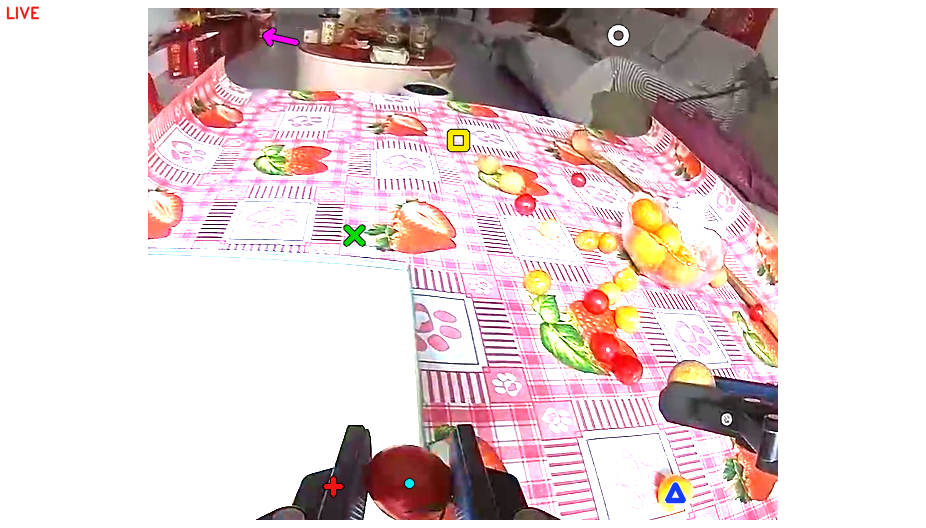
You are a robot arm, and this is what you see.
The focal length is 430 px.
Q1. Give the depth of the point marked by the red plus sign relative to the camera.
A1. 7.9 centimeters

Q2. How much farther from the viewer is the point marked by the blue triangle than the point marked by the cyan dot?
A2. 11.7 centimeters

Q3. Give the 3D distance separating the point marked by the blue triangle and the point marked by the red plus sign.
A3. 23.0 centimeters

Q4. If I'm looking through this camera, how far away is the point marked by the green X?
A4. 36.1 centimeters

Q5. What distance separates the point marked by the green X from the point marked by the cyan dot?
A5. 28.7 centimeters

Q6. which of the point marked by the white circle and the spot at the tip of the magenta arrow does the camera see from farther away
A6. the spot at the tip of the magenta arrow

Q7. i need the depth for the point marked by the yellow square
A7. 57.1 centimeters

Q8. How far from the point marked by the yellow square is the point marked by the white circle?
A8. 263.0 centimeters

